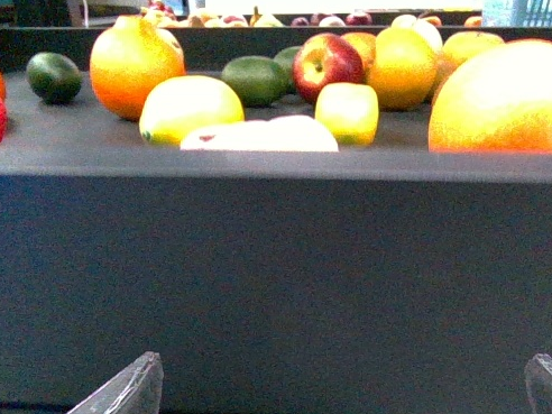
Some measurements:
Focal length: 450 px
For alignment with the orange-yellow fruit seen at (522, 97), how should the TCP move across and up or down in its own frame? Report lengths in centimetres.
right by 9.5cm, then up by 3.6cm
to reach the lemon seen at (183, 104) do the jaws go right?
nope
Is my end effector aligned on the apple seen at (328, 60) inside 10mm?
nope
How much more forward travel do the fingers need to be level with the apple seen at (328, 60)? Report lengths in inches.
approx. 17.4in
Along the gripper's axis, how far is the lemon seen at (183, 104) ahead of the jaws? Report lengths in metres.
approx. 0.295m
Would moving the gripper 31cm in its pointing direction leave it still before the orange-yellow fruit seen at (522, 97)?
nope
